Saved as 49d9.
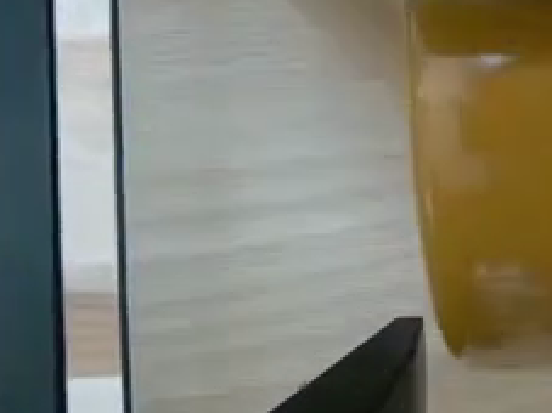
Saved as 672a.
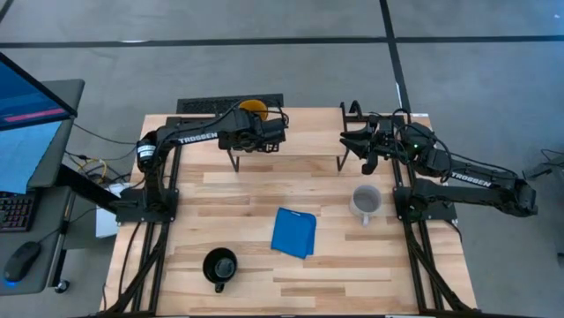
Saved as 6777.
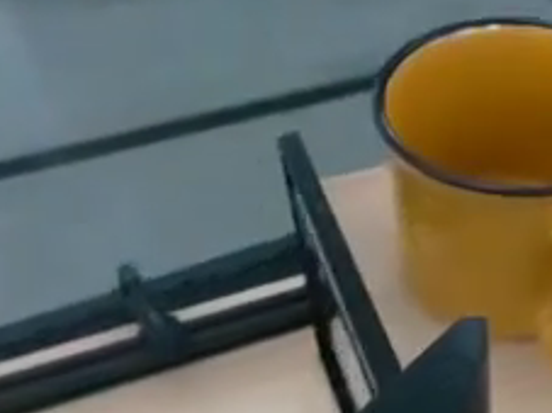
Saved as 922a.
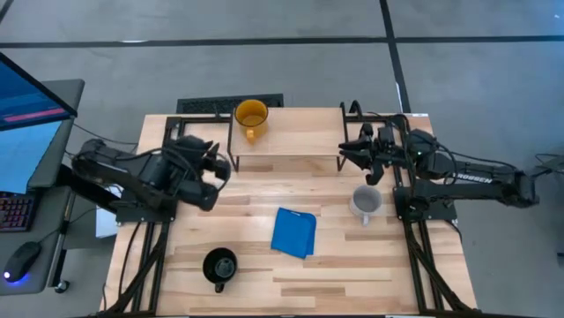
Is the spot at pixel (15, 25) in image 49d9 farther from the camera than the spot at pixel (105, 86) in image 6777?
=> no
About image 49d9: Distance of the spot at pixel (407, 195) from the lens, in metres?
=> 0.141
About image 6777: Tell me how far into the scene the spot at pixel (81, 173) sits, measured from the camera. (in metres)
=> 2.042
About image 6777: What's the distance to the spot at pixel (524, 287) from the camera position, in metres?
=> 0.292
